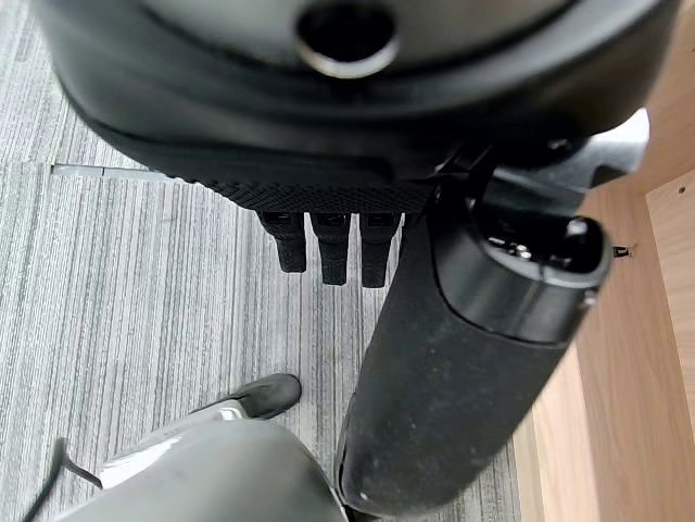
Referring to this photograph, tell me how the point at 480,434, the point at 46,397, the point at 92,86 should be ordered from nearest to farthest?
the point at 92,86 < the point at 480,434 < the point at 46,397

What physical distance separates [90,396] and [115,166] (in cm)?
41.0

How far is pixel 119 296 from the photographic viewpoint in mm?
579

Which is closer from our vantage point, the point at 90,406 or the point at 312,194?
the point at 312,194

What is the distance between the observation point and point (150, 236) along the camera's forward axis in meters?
0.608

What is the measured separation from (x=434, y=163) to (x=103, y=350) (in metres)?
0.686

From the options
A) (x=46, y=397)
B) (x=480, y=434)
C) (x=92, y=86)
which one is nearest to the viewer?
(x=92, y=86)

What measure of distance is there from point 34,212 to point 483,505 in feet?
3.183

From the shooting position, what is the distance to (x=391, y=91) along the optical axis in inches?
2.04

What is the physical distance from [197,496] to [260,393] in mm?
409

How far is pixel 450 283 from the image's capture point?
2.39 inches

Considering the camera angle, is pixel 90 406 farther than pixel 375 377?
Yes

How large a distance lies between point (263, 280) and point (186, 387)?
0.222 metres

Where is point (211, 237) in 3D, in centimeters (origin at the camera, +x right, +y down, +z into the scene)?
(-28.5, -6.8, 62.3)

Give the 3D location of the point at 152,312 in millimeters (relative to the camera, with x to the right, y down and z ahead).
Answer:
(-368, 68, 582)

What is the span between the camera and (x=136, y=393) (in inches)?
21.76

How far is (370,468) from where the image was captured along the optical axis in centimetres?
8.7

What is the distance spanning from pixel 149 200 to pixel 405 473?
0.701 metres

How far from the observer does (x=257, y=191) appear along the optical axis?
0.270ft

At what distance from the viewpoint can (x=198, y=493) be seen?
14.4 centimetres

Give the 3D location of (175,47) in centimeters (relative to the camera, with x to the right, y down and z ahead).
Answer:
(-2.6, -3.2, 4.7)

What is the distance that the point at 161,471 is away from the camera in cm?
15.4
